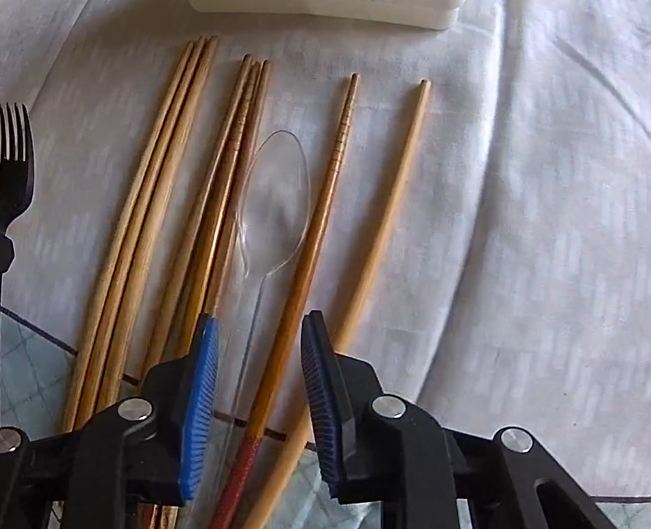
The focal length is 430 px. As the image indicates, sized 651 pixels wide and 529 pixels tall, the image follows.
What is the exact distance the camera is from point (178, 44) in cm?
18.2

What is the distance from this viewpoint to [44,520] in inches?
2.24

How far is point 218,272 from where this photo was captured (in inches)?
6.31

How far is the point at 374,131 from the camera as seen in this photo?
16.1 cm

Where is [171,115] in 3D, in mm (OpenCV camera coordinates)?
(-67, -66, 172)

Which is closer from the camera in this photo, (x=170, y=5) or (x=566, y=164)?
(x=566, y=164)

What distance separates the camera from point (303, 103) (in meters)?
0.17

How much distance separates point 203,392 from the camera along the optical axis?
0.291 feet

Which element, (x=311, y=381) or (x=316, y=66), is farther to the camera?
(x=316, y=66)

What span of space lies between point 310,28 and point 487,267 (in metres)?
0.12

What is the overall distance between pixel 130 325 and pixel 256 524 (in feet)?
0.32

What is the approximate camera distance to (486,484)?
7.2 centimetres

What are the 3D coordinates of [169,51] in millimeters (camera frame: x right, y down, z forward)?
(-75, -106, 183)

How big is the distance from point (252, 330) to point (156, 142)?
0.302ft

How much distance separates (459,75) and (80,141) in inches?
7.17

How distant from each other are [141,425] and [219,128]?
13.4cm

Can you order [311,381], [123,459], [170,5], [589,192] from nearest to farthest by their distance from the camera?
[123,459]
[311,381]
[589,192]
[170,5]

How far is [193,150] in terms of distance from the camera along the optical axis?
17.2 cm

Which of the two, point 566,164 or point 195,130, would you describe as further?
point 195,130

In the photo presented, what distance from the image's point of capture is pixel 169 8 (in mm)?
187

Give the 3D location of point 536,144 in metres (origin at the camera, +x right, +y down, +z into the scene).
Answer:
(0.085, -0.045, 0.150)

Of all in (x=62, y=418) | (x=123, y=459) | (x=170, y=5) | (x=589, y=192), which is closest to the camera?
(x=123, y=459)

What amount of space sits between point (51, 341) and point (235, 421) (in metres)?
0.10
